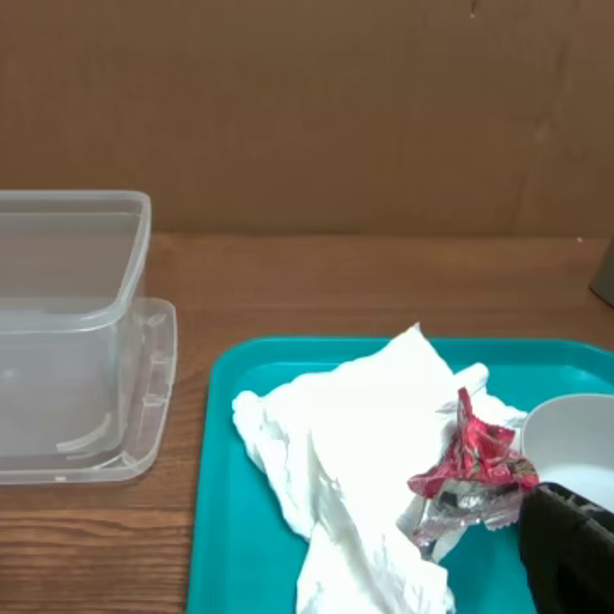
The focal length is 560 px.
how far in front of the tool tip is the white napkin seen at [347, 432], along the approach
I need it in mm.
180mm.
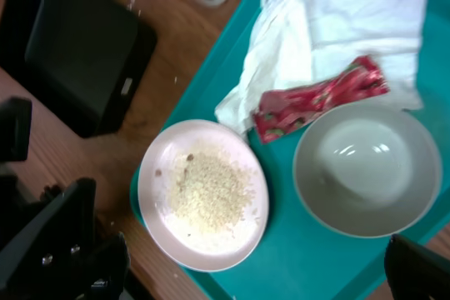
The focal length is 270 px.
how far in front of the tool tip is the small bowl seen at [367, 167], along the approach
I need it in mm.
170mm.
